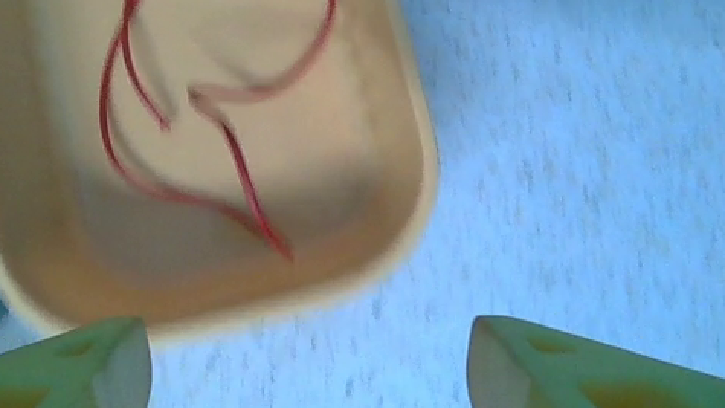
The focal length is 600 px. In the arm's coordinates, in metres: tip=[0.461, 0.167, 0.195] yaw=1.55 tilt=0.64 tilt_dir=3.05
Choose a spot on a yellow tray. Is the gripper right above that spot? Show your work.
Yellow tray: at (405, 58)
Going straight down, the gripper lands at: (288, 283)
Offset right in the image ≈ 0.042 m
Offset up in the image ≈ 0.080 m
Image right, in the arm's axes = (cos(yaw), sin(yaw)) = (cos(1.55), sin(1.55)) = (0.021, 1.000)
Image up, in the arm's axes = (-sin(yaw), cos(yaw)) = (-1.000, 0.021)
Move = offset right · image right + offset up · image up = 0.042 · (0.021, 1.000) + 0.080 · (-1.000, 0.021) = (-0.079, 0.044) m
Goal = tip + move = (0.461, 0.167) + (-0.079, 0.044) = (0.382, 0.211) m
Distance to move = √((-0.079)² + 0.044²) = 0.090 m
Lined up (within 0.02 m)? 0.090 ≥ 0.02, so no
